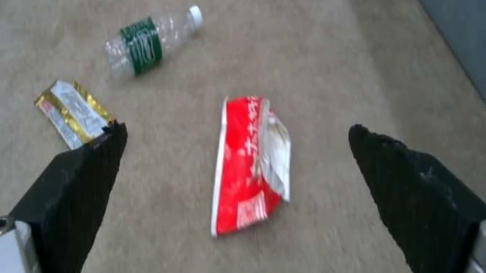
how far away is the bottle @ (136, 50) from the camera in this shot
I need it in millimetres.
Approx. 454 millimetres
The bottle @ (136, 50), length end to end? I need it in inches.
Approx. 6.9 inches
